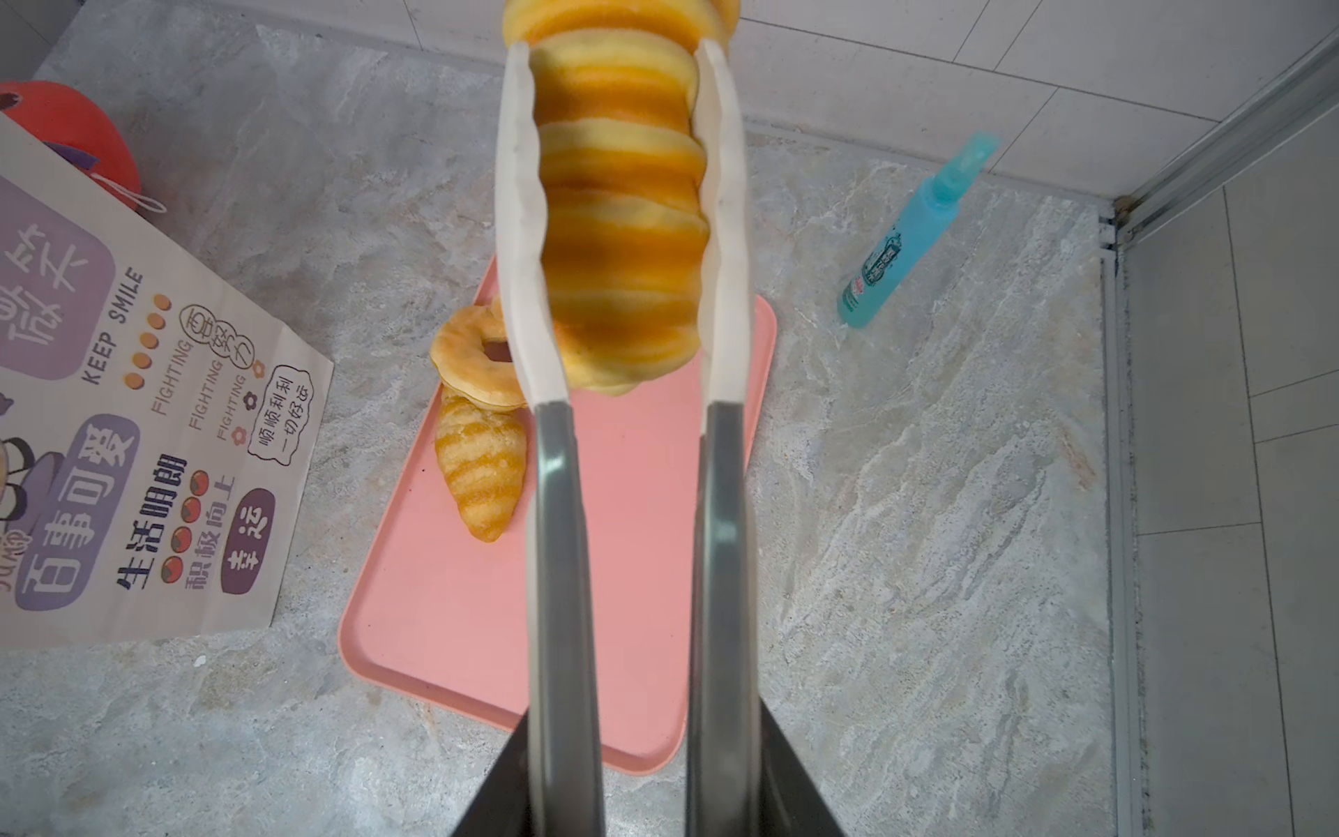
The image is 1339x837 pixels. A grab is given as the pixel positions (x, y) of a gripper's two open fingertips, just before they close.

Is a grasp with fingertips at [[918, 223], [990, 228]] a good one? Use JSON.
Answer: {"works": false, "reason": "misses"}

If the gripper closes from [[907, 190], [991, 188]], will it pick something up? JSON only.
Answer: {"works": true}

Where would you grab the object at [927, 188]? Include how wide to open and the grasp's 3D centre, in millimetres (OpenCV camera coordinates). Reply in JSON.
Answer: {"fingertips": [[930, 156], [960, 218]], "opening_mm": 47, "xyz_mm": [196, -162, 306]}

